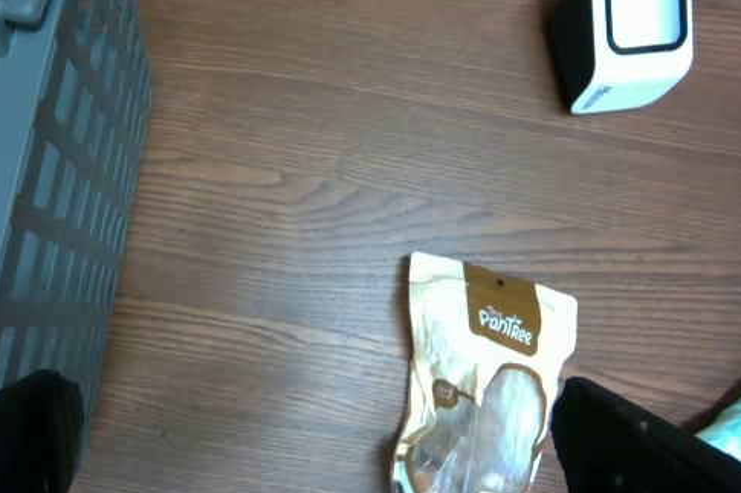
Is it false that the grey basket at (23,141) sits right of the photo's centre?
Yes.
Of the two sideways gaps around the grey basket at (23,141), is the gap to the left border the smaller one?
Yes.
